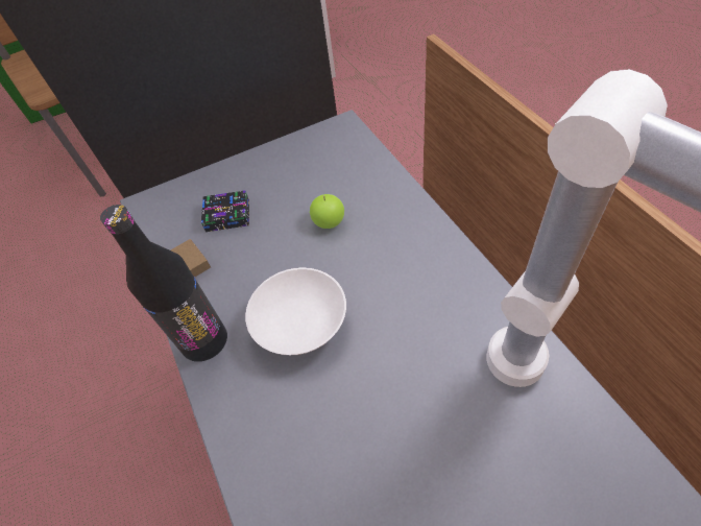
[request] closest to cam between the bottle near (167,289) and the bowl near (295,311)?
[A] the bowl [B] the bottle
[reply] B
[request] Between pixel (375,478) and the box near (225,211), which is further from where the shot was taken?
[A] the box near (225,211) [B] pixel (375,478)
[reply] A
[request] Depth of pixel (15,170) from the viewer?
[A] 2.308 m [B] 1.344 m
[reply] A
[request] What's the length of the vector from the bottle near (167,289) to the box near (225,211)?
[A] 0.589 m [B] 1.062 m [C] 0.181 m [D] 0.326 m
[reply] D
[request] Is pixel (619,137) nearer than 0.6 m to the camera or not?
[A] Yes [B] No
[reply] A
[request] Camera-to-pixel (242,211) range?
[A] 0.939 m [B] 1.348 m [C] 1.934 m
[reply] A
